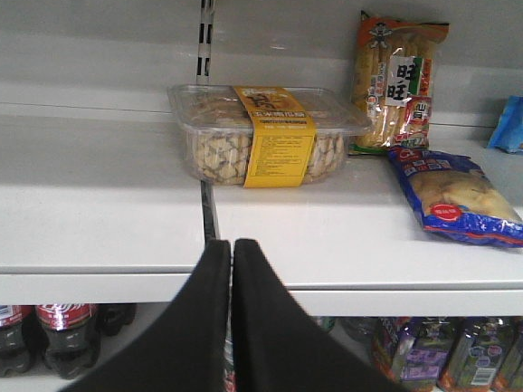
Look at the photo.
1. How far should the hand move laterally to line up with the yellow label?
6.0 cm right, roughly.
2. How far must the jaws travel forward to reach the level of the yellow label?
38.8 cm.
